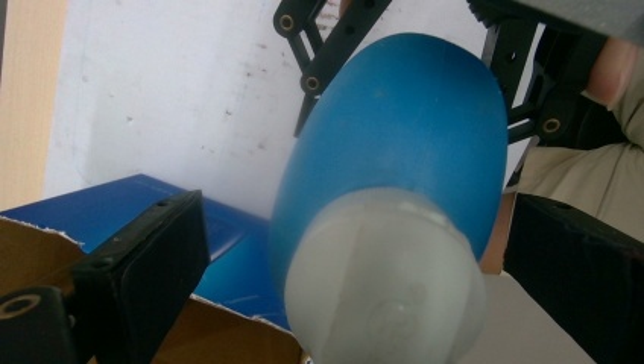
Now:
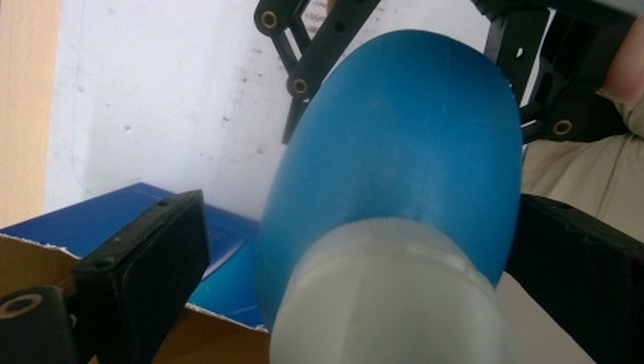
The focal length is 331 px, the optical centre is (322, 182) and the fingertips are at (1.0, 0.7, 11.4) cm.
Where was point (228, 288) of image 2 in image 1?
[230, 276]
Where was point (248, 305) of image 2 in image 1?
[247, 295]
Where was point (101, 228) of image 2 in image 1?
[99, 214]
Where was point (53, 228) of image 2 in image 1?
[52, 213]
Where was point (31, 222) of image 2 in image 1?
[29, 207]
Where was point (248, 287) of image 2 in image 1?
[247, 277]
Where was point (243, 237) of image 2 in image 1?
[243, 230]
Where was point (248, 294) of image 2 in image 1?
[247, 285]
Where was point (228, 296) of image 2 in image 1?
[230, 283]
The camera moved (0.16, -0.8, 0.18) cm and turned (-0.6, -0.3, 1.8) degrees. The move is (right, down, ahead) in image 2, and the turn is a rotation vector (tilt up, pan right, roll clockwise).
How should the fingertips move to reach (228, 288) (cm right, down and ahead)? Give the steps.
Same point in image 1: (230, 276)
Lens distortion: small, but the point shifts too little to triangulate reliably
Estimated depth ≈ 25.7 cm
Right of the camera = (x - centre x) × depth / focal length = (228 - 322) × 25.7 / 331 = -7.3 cm
Down from the camera = (y - centre y) × depth / focal length = (288 - 182) × 25.7 / 331 = 8.2 cm
Offset = (right, down, depth) - fingertips = (-7.3, 8.2, 25.7) - (1.0, 0.7, 11.4) = (-8.3, 7.5, 14.3) cm
Is that point where the fingertips would close? no
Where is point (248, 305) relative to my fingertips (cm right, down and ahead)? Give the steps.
Same point in image 1: (247, 295)
Lens distortion: small
Corrected for the turn = (247, 295) rotated by (0.6, 0.3, -1.8) degrees = (253, 293)
Parallax in y = 293 - 305 = -12 px
Pixels from centre = 293 - 182 = 111 px
Depth = (focal length × move down - pixels from centre × move ahead) / parallax = (331 × (-0.8) - 111 × 0.18) / (-12) = (-264.8 - 19.98) / (-12) = -284.78 / (-12) = 23.7 cm
Right of the camera = (x - centre x) × depth / focal length = (248 - 322) × 23.7 / 331 = -5.3 cm
Down from the camera = (y - centre y) × depth / focal length = (305 - 182) × 23.7 / 331 = 8.8 cm
Offset = (right, down, depth) - fingertips = (-5.3, 8.8, 23.7) - (1.0, 0.7, 11.4) = (-6.3, 8.1, 12.3) cm
Is that point where the fingertips would close? no
